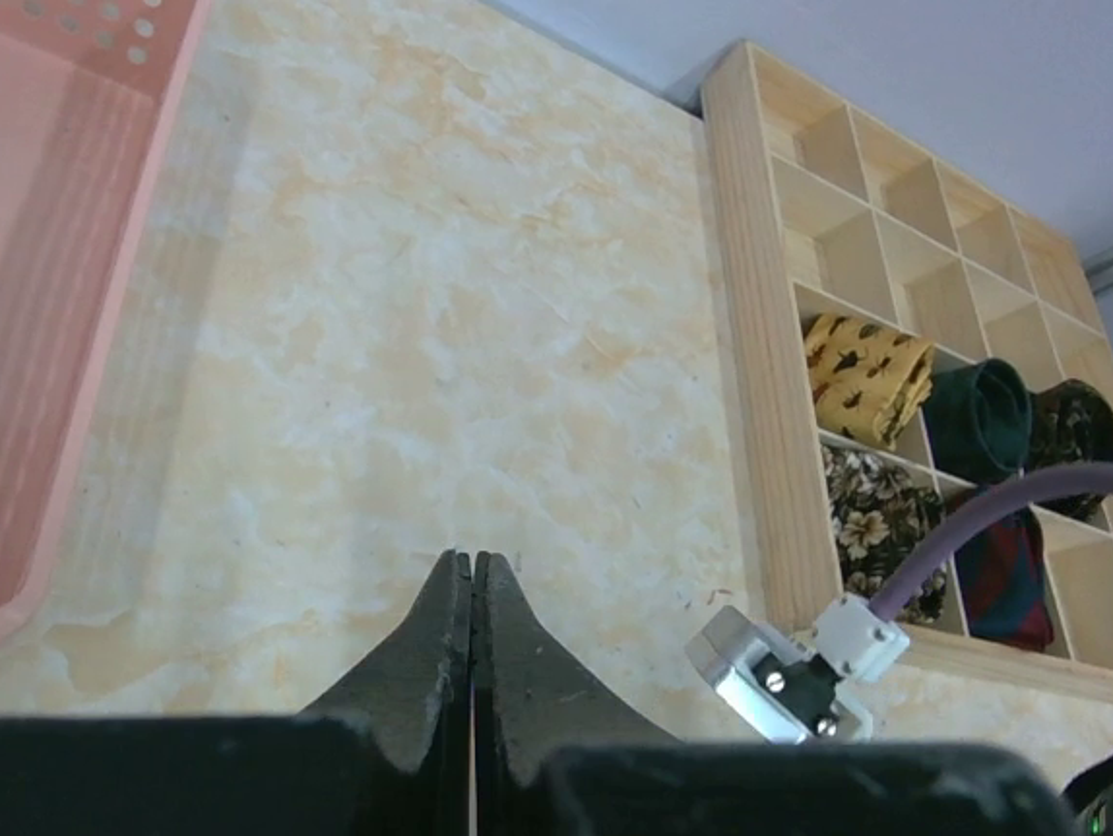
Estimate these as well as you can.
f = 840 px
**I need the width of the yellow cloth near x=867, y=359. Answer in a sentence.**
My estimate is 7.3 cm.

**Of the yellow cloth near x=867, y=359 and the organizer near x=867, y=237, which one is farther from the camera? Answer in a sentence.**
The organizer sits farther back.

